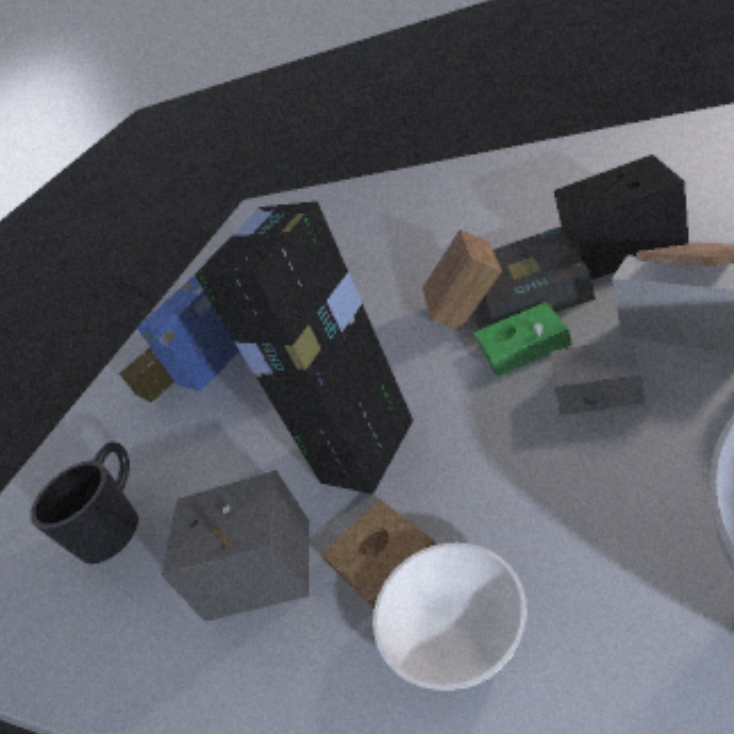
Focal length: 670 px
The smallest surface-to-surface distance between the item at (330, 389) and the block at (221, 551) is 0.04 m.
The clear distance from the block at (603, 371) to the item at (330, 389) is 0.13 m.
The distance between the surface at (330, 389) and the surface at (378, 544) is 0.12 m.
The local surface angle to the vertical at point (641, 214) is 0 degrees.
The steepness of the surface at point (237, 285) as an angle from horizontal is 88 degrees.
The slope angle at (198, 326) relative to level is 90 degrees.
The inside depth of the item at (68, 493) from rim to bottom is 0.06 m.
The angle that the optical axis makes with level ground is 37 degrees.
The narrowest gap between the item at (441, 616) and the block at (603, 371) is 0.15 m.
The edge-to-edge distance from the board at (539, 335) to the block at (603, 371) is 0.03 m.
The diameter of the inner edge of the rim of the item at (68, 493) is 0.07 m.
